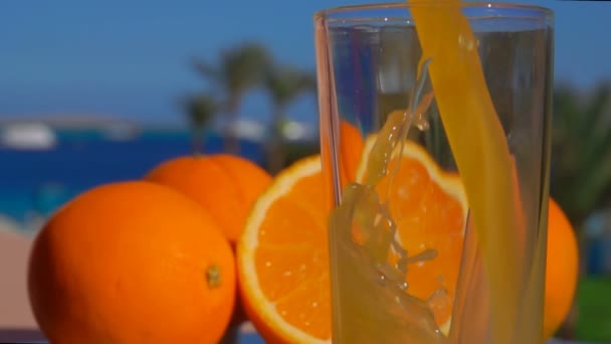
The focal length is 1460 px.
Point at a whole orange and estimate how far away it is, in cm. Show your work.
Pixel: (559, 269)
Opposite edges: (550, 337), (557, 203)
Size in the image = sqrt((557 - 550)**2 + (337 - 203)**2) = 134 px
Physical size ~ 6.1 cm
Distance = focal length * physical size / size in the image = 1460 * 6.1 / 134 = 66.5 cm
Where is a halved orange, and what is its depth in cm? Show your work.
Pixel: (424, 220)
Opposite edges: (404, 142), (448, 329)
Size in the image = sqrt((448 - 404)**2 + (329 - 142)**2) = 192 px
Physical size ~ 6.9 cm
Distance = focal length * physical size / size in the image = 1460 * 6.9 / 192 = 52.5 cm
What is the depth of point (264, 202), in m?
0.670
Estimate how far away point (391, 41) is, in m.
0.529
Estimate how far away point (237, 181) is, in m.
0.697
